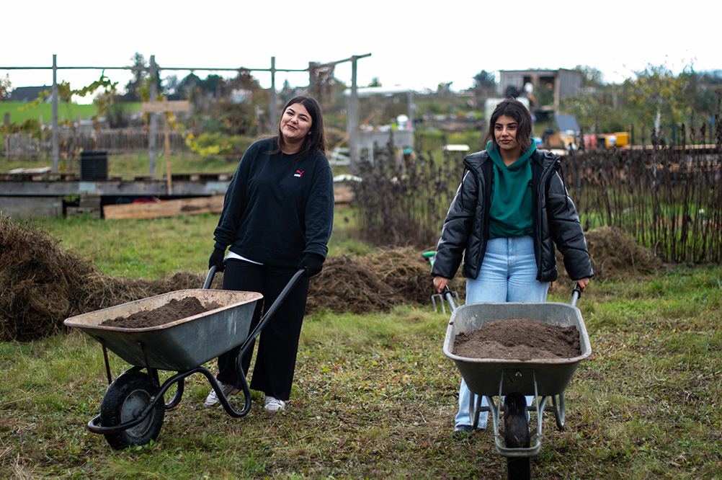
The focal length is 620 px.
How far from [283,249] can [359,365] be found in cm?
136

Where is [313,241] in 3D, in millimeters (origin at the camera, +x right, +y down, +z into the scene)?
(-250, 6, 3232)

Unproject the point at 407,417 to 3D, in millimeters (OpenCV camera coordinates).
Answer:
(259, 990, 3451)

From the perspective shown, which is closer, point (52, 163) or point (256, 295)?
point (256, 295)

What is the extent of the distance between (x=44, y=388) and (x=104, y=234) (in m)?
5.13

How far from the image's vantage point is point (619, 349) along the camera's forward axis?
4418 millimetres

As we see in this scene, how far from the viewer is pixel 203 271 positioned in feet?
20.6

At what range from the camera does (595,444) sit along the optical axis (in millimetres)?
3053

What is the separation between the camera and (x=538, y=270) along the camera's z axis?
9.41ft

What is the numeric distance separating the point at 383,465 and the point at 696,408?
5.97 ft

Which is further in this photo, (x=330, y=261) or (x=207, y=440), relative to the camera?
(x=330, y=261)

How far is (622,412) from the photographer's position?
133 inches

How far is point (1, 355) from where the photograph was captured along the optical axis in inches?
166

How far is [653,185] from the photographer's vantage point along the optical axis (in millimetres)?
6840

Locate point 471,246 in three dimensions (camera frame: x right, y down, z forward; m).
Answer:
(0.52, 0.03, 2.92)

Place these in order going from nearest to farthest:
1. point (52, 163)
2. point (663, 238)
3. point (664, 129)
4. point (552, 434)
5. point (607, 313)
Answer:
point (552, 434) → point (607, 313) → point (663, 238) → point (52, 163) → point (664, 129)

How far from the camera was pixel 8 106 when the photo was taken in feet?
37.2

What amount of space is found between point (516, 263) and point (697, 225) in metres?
4.70

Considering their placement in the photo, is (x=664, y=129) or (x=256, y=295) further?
(x=664, y=129)

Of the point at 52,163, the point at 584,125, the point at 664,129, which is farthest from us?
the point at 584,125

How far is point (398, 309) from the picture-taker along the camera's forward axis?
5547 millimetres

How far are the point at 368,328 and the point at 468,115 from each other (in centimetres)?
2205

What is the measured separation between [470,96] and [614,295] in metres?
25.7
